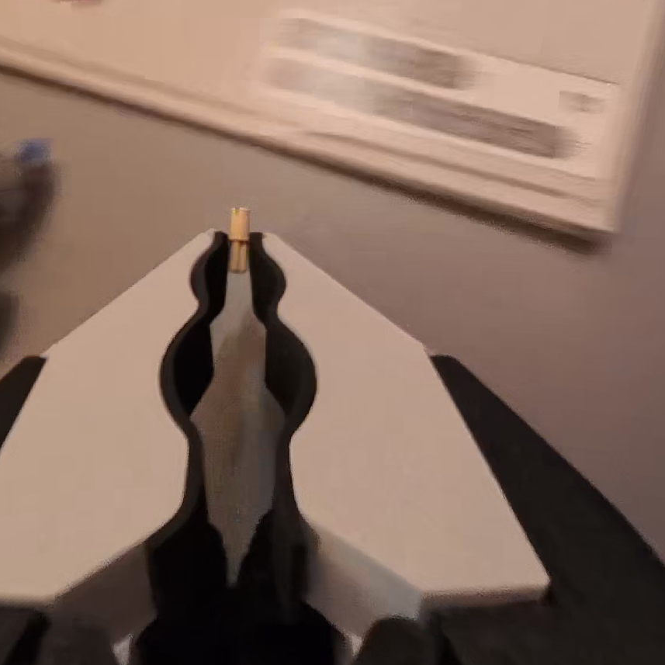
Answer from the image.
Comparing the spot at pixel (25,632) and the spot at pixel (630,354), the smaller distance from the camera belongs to the spot at pixel (25,632).
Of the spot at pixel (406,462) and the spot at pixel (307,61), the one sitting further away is the spot at pixel (307,61).
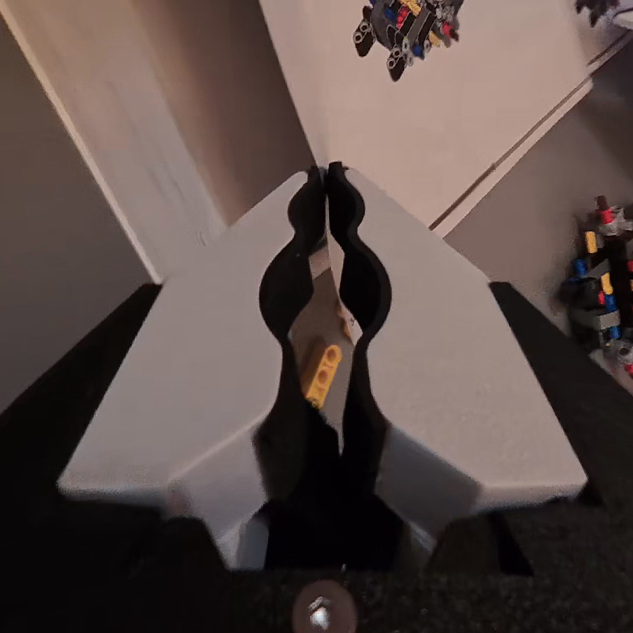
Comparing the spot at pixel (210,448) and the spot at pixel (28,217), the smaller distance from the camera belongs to the spot at pixel (210,448).
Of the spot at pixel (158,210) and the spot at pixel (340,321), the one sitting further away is the spot at pixel (340,321).
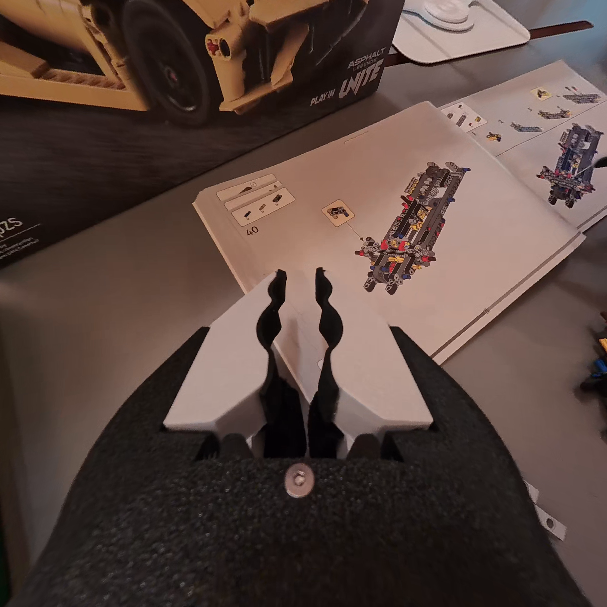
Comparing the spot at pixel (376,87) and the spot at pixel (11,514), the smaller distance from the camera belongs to the spot at pixel (11,514).
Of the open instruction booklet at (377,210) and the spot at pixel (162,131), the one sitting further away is the open instruction booklet at (377,210).
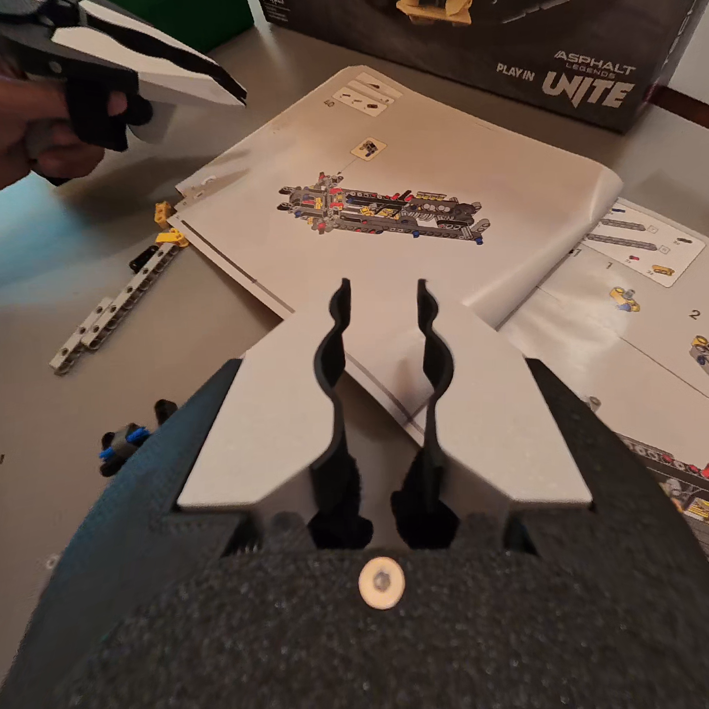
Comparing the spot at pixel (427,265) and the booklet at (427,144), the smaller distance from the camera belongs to the spot at pixel (427,265).
